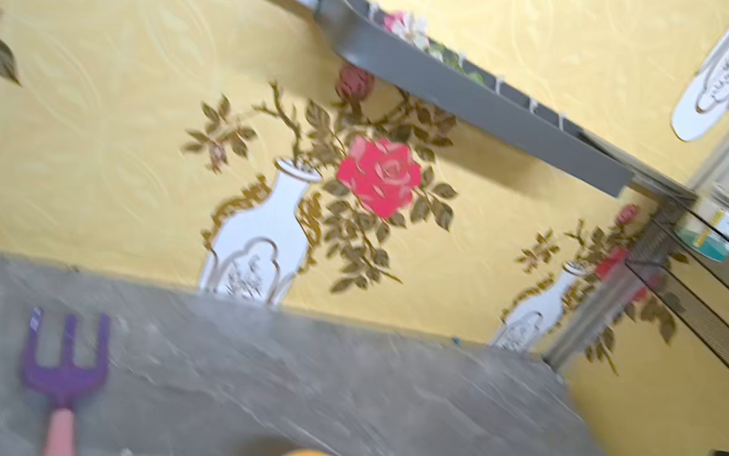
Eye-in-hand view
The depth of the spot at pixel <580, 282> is 87.2 cm.
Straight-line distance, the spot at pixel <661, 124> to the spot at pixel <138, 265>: 79.7 cm.
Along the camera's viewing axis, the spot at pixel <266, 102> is 54.3 cm out.
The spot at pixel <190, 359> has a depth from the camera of 54.9 cm.
